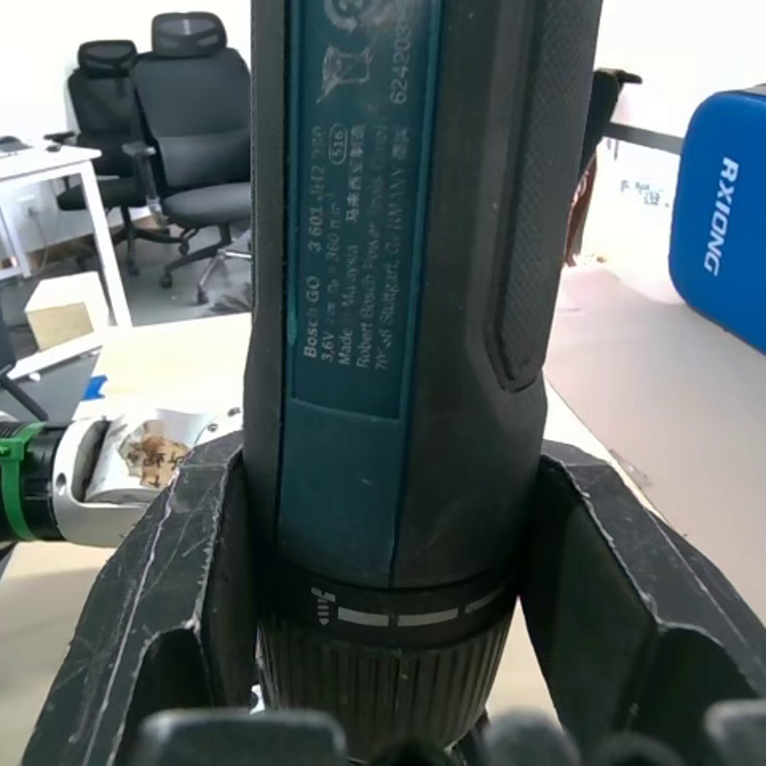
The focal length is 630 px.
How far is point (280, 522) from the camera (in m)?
0.073
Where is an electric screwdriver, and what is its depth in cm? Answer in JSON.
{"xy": [420, 123], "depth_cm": 5.7}
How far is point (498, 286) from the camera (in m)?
0.062
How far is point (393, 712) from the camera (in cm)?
8.0
